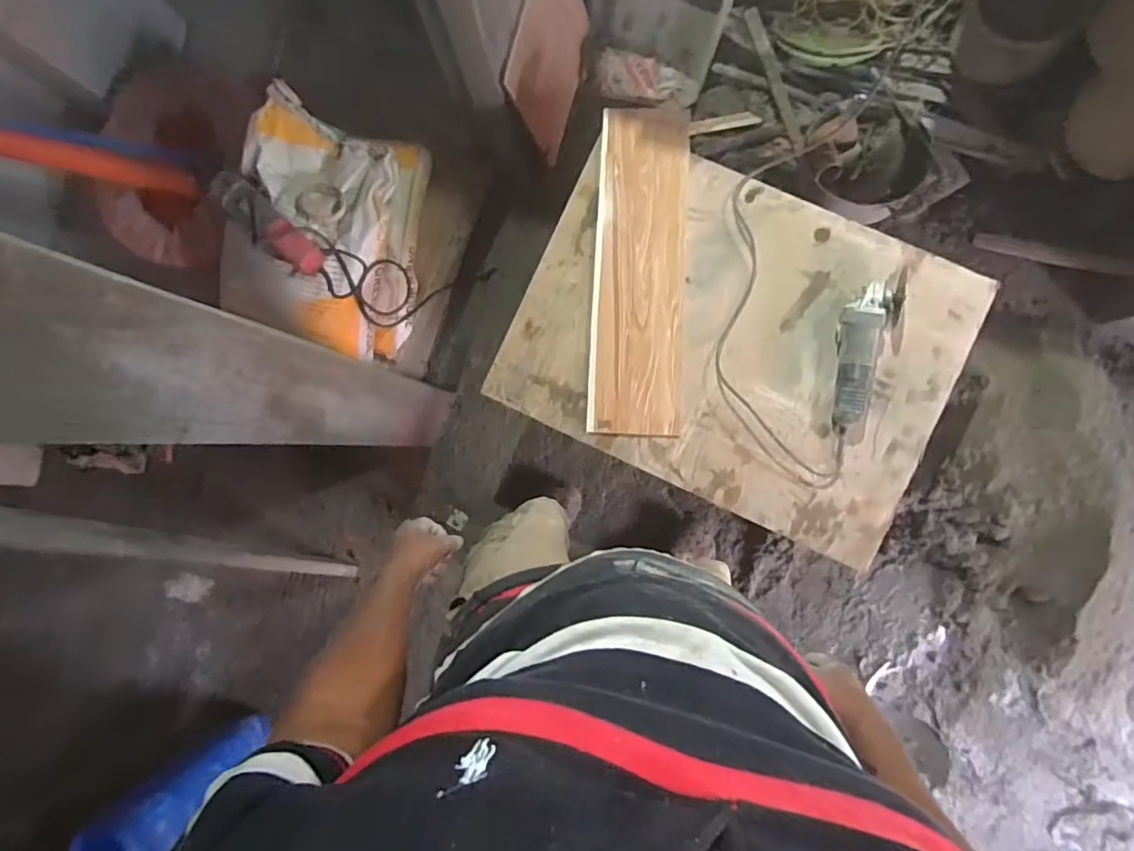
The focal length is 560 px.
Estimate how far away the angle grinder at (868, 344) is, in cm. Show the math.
Endpoints: (906, 267), (850, 442)
Real size ≈ 32.9 cm
Apparent size = √((906 − 850)² + (442 − 267)²) = 184 px
Depth = focal length × real size / apparent size = 560 × 32.9 / 184 = 100.1 cm
